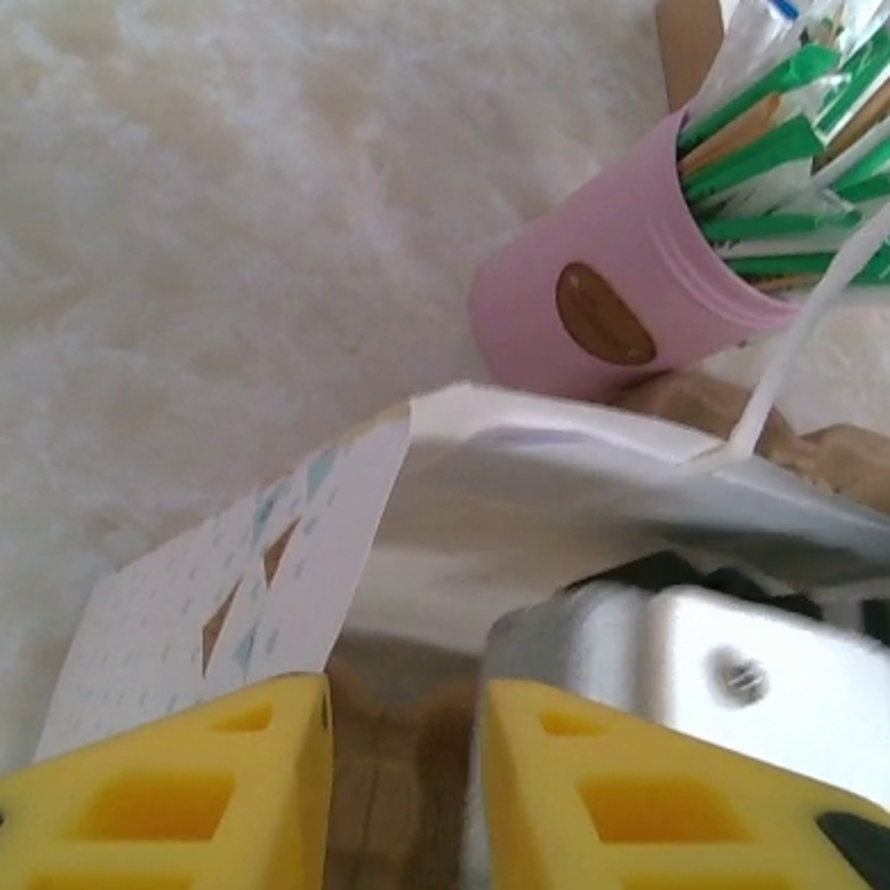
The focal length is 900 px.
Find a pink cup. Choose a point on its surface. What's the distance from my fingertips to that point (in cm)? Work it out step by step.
Where the fingertips would meet: pixel (409, 718), depth ≈ 9.4 cm
Pink cup: pixel (611, 294), depth ≈ 39.5 cm
Ahead = object depth - fingertip depth = 39.5 - 9.4 = 30.1 cm
Right of the fingertips ≈ 9.2 cm
Down from the fingertips ≈ -7.7 cm
Straight-line distance = sqrt(ahead^2 + right^2 + down^2) = sqrt(30.1^2 + 9.2^2 + (-7.7)^2) = 32.4 cm
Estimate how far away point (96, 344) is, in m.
0.385
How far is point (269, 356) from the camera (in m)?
0.421
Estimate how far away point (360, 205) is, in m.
0.473
